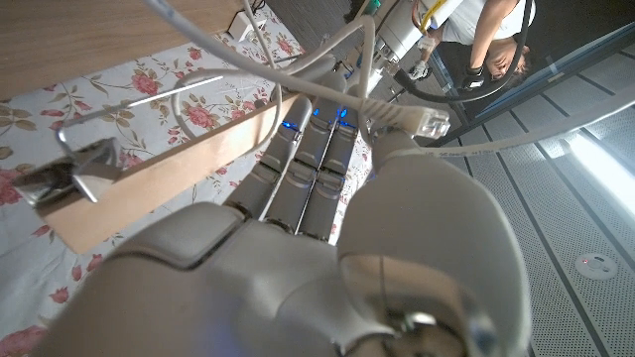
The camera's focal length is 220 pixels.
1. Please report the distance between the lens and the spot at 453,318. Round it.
approximately 0.05 metres
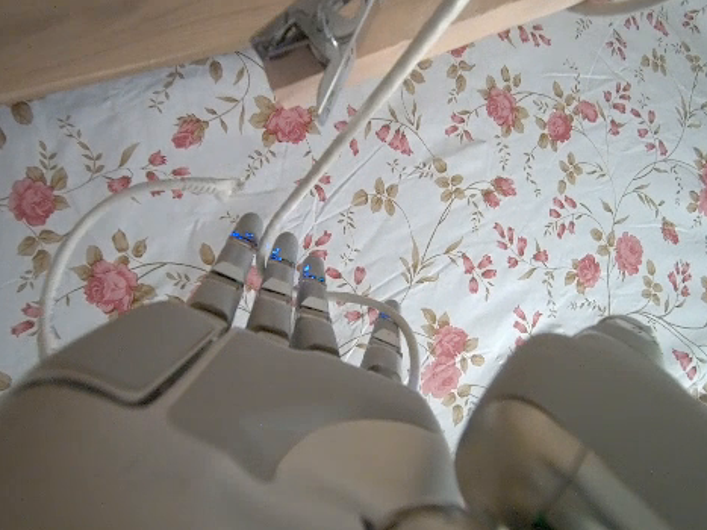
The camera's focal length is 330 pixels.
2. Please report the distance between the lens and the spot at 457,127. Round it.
approximately 0.52 metres
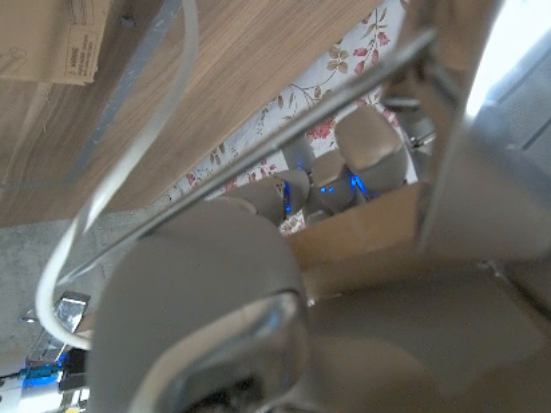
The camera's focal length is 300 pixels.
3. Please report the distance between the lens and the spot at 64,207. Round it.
approximately 0.78 metres
